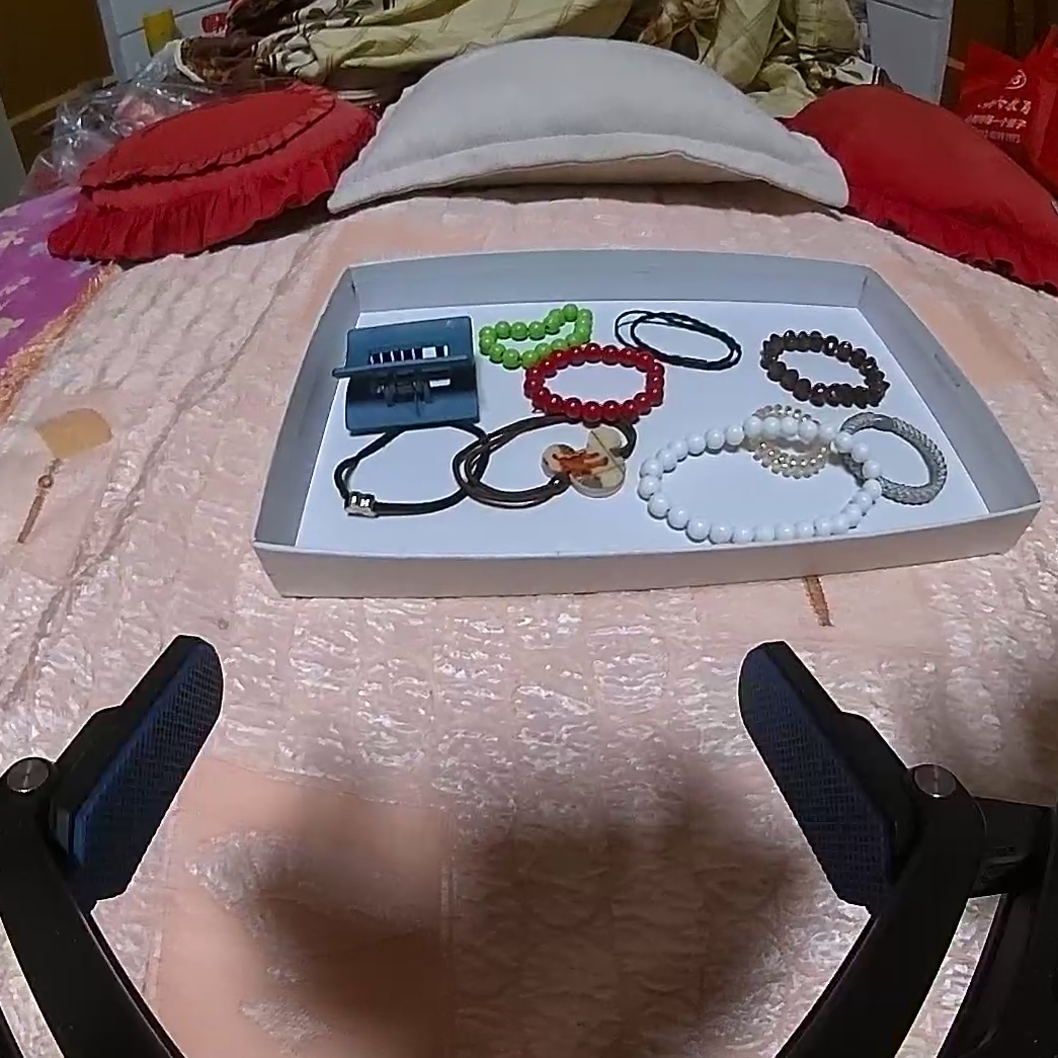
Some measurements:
Q: Between the dark blue hair clip and the white tray seen at (641, 562), which is tinier in actual size?
A: the dark blue hair clip
Q: Moving the white tray seen at (641, 562) horizontally to reach the dark blue hair clip: right or left?
A: left
Q: The dark blue hair clip doesn't move. Which way, right or left, does the round pendant need to travel in the image to reach it?
A: left
Q: To bring the dark blue hair clip to the beige pillow seen at (580, 121), should the robot move it toward the left or the right side of the image?
A: right
